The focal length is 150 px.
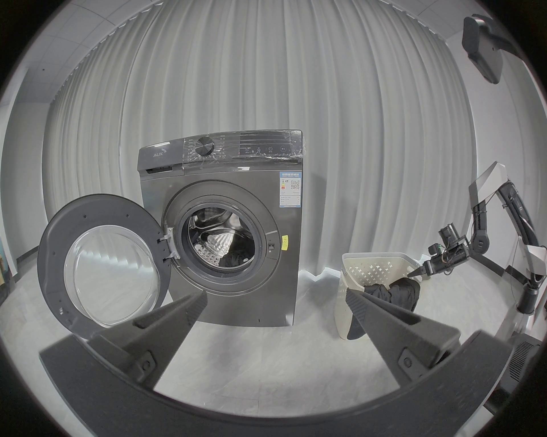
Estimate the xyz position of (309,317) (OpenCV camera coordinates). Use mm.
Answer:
(190, 532, 683)

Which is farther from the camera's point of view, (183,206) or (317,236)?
(317,236)

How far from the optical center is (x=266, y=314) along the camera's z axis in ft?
1.941

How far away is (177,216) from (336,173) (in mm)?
872

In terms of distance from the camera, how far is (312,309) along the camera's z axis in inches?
29.08

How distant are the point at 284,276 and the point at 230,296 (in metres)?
0.245

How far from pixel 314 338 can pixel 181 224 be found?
76.1 cm

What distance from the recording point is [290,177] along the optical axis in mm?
434

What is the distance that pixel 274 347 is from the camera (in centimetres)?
52.8

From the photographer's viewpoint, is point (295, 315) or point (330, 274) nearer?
point (295, 315)

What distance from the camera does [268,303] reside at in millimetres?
571

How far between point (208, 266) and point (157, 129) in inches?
36.04

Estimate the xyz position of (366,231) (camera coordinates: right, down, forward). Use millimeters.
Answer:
(653, 92, 928)

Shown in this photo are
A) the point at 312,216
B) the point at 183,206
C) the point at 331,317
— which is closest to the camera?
the point at 183,206

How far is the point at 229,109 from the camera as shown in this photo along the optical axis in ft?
2.492

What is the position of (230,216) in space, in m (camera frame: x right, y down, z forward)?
(-0.229, -0.010, 0.772)

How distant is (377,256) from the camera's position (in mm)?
632

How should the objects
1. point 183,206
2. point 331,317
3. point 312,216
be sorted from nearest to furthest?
point 183,206, point 331,317, point 312,216

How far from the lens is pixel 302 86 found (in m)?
0.689

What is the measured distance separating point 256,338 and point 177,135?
50.16 inches

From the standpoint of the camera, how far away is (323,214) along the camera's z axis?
0.884 metres

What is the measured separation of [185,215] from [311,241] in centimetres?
77.8

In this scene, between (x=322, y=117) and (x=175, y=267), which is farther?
(x=322, y=117)
